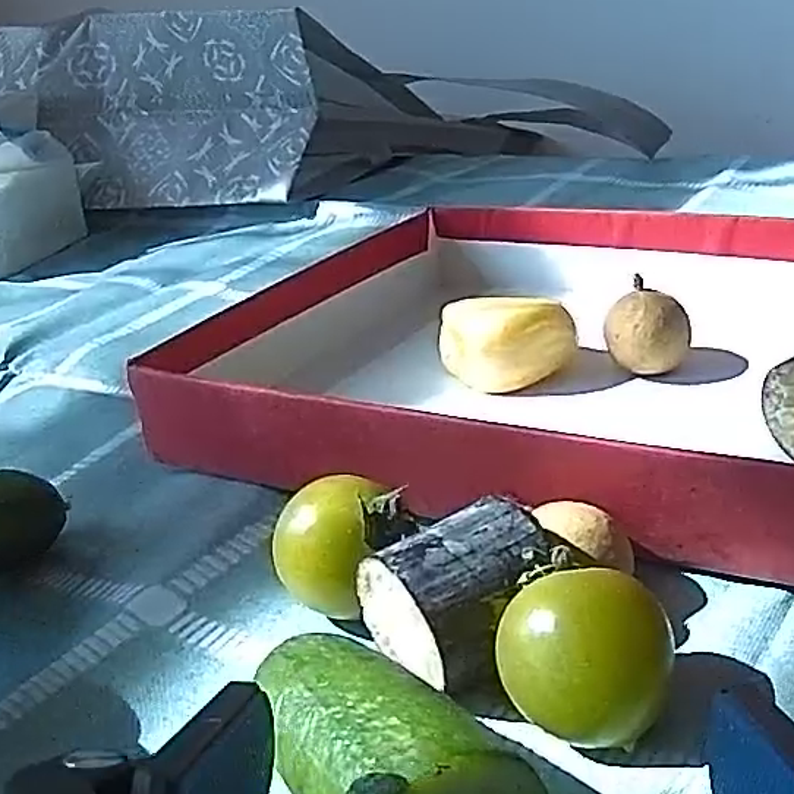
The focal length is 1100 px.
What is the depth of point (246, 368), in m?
0.379
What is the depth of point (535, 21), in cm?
82.1
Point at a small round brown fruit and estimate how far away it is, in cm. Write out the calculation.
Location: (589, 532)
Endpoints: (549, 502), (631, 558)
Size in the image = √((631 - 549)² + (558 - 502)²) = 99 px
Actual size ≈ 2.2 cm
Distance = focal length · actual size / size in the image = 1100 · 2.2 / 99 = 24.4 cm
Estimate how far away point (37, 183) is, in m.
0.612
